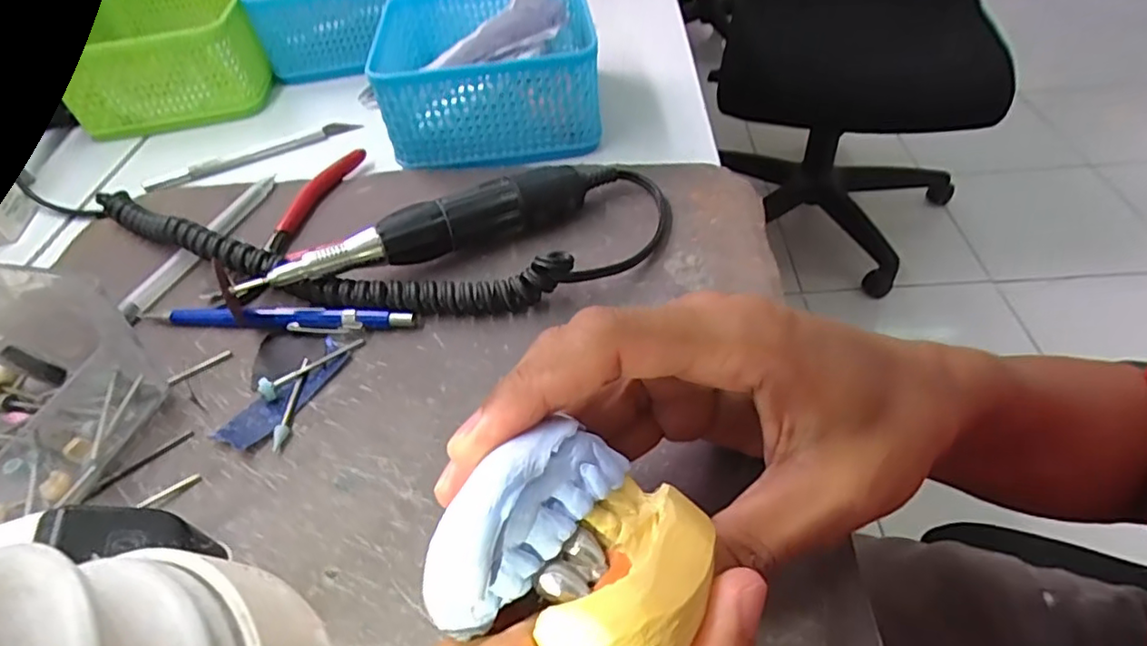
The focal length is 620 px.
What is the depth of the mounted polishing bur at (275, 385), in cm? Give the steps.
Edge pixels: (262, 398), (361, 338)
Physical span across the view ≈ 5.0 cm
Span in the image = √((361 - 262)² + (398 - 338)²) = 116 px
Depth = focal length × physical span / span in the image = 620 × 5.0 / 116 = 26.7 cm
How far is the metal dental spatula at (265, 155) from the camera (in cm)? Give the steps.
Edge pixels: (143, 188), (357, 124)
Physical span across the view ≈ 14.7 cm
Span in the image = √((357 - 143)² + (188 - 124)²) = 223 px
Depth = focal length × physical span / span in the image = 620 × 14.7 / 223 = 40.9 cm
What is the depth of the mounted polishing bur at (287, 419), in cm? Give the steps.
Edge pixels: (306, 375), (273, 451)
Physical span across the view ≈ 3.5 cm
Span in the image = √((306 - 273)² + (451 - 375)²) = 83 px
Depth = focal length × physical span / span in the image = 620 × 3.5 / 83 = 26.1 cm
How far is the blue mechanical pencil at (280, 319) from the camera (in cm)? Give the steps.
Edge pixels: (143, 317), (416, 317)
Physical span across the view ≈ 12.8 cm
Span in the image = 416 - 143 = 273 px
Depth = focal length × physical span / span in the image = 620 × 12.8 / 273 = 29.1 cm
